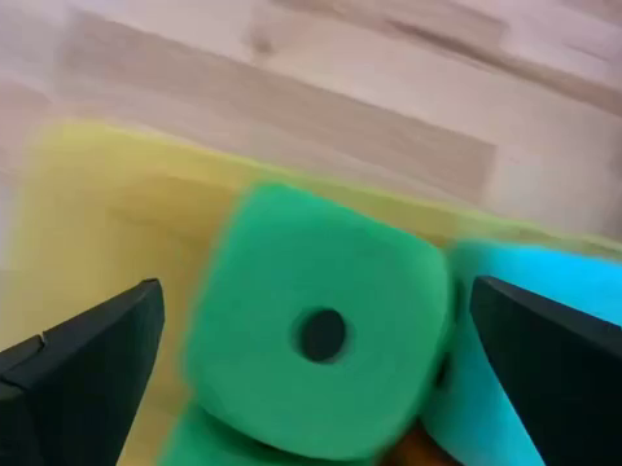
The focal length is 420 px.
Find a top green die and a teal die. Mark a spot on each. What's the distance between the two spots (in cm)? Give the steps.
Top green die: at (318, 325), depth ≈ 13.0 cm
Teal die: at (585, 282), depth ≈ 13.2 cm
Difference across the image ≈ 8.5 cm
Depth difference = 13.2 − 13.0 = 0.2 cm
Straight-line distance = √(difference across the image² + depth difference²) = √(8.5² + 0.2²) = 8.5 cm
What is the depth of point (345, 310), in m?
0.13
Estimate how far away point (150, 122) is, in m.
0.21
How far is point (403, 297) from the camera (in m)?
0.13
